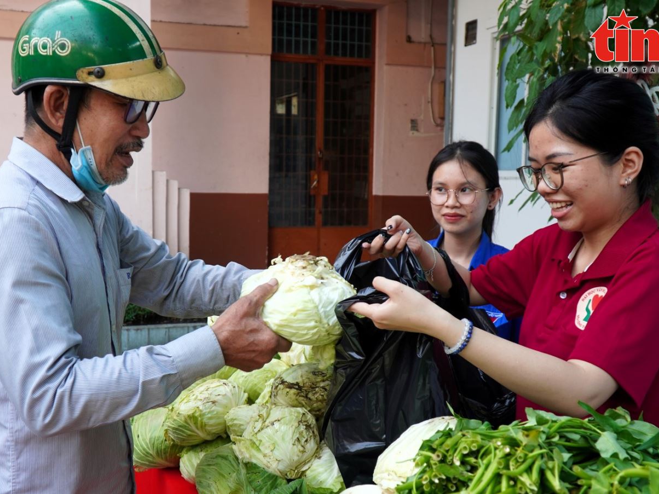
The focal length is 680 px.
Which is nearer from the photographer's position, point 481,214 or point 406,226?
point 406,226

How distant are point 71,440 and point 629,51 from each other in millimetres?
2694

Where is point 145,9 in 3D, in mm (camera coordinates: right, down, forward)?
(-1930, -2498, 7134)

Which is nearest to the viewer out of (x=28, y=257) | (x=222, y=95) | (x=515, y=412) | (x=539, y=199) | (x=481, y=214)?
(x=28, y=257)

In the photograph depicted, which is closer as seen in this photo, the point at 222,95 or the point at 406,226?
the point at 406,226

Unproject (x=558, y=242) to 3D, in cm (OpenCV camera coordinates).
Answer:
(71, -1, 210)

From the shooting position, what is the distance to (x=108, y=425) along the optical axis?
6.16ft

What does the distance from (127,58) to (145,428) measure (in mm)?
1496

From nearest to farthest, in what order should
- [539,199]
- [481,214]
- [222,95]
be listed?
[481,214] < [539,199] < [222,95]

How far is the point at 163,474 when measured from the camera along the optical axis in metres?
2.76

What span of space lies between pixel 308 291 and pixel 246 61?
6.80 m

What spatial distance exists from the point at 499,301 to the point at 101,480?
139 cm

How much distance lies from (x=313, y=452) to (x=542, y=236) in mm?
1041

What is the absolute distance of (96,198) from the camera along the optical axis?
202 cm

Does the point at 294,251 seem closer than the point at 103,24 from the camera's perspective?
No

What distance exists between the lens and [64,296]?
168cm

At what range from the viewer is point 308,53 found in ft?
28.8

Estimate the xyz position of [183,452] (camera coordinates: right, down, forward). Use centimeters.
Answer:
(-57, 80, 263)

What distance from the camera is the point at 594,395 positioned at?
1.66 meters

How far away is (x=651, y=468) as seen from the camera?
4.22ft

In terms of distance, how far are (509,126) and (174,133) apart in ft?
18.6

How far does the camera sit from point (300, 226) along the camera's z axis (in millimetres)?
9098

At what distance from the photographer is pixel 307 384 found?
2.37 metres
